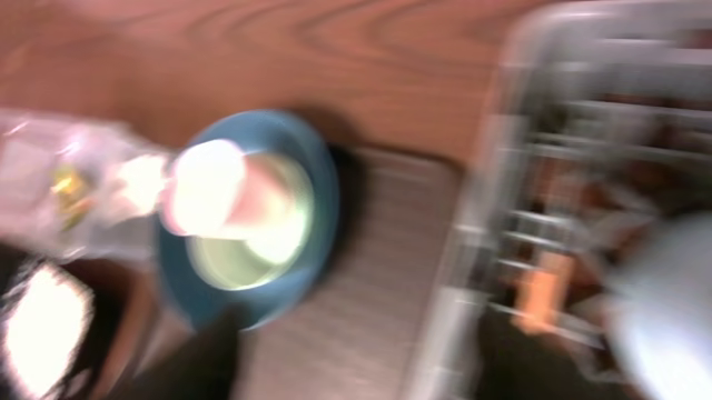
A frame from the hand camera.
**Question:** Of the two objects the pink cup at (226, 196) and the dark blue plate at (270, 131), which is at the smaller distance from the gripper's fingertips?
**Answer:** The pink cup.

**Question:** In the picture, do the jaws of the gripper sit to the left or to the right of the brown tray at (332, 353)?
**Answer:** Right.

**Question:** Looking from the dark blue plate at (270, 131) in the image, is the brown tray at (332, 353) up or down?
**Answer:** Down.

